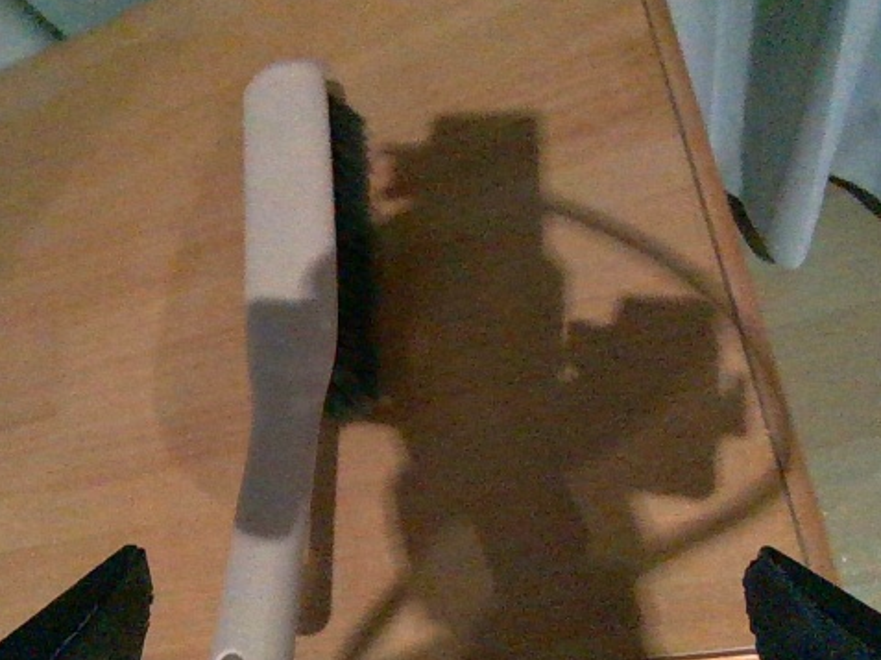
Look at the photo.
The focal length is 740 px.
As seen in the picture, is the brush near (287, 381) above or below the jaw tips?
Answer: above
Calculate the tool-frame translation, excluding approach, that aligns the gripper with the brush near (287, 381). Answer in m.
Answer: left by 0.04 m and down by 0.06 m
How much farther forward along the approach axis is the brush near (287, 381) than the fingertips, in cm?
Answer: 17 cm
